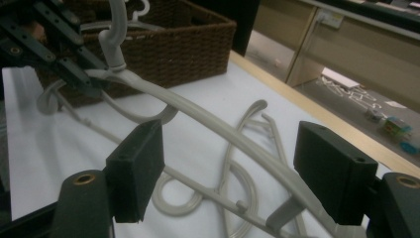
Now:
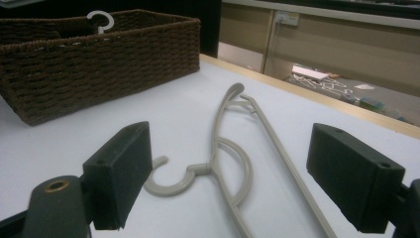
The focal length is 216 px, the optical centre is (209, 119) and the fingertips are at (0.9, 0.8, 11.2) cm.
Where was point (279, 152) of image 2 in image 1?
[287, 183]
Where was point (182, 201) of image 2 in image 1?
[188, 223]
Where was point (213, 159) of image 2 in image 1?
[222, 184]
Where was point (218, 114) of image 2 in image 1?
[236, 131]
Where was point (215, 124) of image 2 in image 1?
[231, 143]
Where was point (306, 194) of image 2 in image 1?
out of view
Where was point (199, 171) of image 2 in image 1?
[207, 194]
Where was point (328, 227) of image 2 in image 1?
out of view
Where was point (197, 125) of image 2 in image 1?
[213, 140]
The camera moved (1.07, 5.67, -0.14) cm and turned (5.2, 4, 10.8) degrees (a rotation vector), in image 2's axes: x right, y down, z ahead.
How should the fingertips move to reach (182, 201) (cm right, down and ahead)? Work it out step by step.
Match in image 1: (188, 223)
Lens distortion: small
Without the rotation = (188, 223) rotated by (-5.2, -4, -10.8) degrees = (194, 253)
Parallax in y = 253 - 201 = 52 px
Pixels from centre = 253 - 119 = 134 px
Depth = (focal length · move down - pixels from centre · move ahead) / parallax = (216 · 5.67 - 134 · (-0.14)) / 52 = (1224.72 - (-18.76)) / 52 = 1243.48 / 52 = 23.9 cm
Right of the camera = (x - centre x) · depth / focal length = (182 - 209) · 23.9 / 216 = -3.0 cm
Down from the camera = (y - centre y) · depth / focal length = (201 - 119) · 23.9 / 216 = 9.1 cm
From the fingertips = (right, down, depth) - fingertips = (-3.0, 9.1, 23.9) - (0.9, 0.8, 11.2) = (-3.9, 8.3, 12.7) cm
Would closing now pinch that exact spot? no
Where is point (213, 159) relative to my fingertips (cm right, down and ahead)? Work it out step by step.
Match in image 1: (222, 184)
Lens distortion: small
Without the rotation = (222, 184) rotated by (-5.2, -4, -10.8) degrees = (221, 203)
Parallax in y = 203 - 159 = 44 px
Pixels from centre = 203 - 119 = 84 px
Depth = (focal length · move down - pixels from centre · move ahead) / parallax = (216 · 5.67 - 84 · (-0.14)) / 44 = (1224.72 - (-11.76)) / 44 = 1236.48 / 44 = 28.1 cm
Right of the camera = (x - centre x) · depth / focal length = (213 - 209) · 28.1 / 216 = 0.5 cm
Down from the camera = (y - centre y) · depth / focal length = (159 - 119) · 28.1 / 216 = 5.2 cm
From the fingertips = (right, down, depth) - fingertips = (0.5, 5.2, 28.1) - (0.9, 0.8, 11.2) = (-0.4, 4.4, 16.9) cm
Would closing now pinch that exact spot? no
